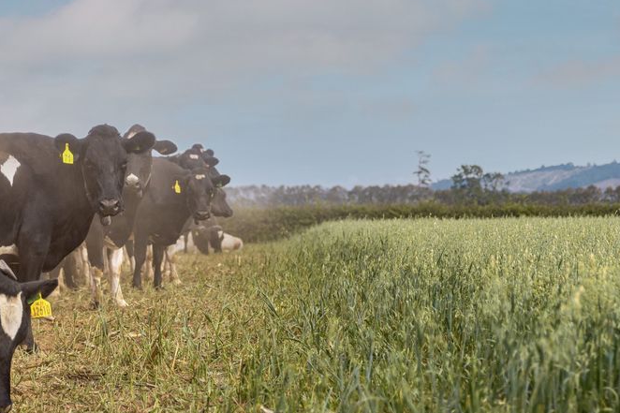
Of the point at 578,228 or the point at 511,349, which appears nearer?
the point at 511,349

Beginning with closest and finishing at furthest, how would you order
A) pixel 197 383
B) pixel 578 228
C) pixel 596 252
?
1. pixel 197 383
2. pixel 596 252
3. pixel 578 228

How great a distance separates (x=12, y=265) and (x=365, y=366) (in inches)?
252

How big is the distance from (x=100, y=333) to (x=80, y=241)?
2.61 m

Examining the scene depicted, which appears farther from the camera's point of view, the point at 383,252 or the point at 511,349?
the point at 383,252

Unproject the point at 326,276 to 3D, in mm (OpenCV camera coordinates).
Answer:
(220, 925, 12081)

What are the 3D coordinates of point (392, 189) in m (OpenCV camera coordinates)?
(7.25, -1.47, 79.50)

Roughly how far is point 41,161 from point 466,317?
7.26 meters

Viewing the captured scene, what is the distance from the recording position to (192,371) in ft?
26.7

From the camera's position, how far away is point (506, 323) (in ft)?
16.7

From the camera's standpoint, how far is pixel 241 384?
23.4 feet

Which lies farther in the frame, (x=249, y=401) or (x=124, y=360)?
(x=124, y=360)

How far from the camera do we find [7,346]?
22.9 feet

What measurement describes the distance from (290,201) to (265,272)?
142ft

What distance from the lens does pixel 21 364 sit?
9.21 metres

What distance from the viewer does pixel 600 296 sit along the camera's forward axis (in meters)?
5.15

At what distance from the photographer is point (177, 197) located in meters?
17.6

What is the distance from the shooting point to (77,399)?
7602 millimetres

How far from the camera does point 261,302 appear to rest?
460 inches

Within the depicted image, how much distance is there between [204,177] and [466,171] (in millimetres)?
39548

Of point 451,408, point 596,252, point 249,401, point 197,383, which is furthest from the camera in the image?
point 596,252

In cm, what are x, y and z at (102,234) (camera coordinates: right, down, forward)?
(-334, 45, 1492)

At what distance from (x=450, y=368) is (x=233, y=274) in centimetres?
1227
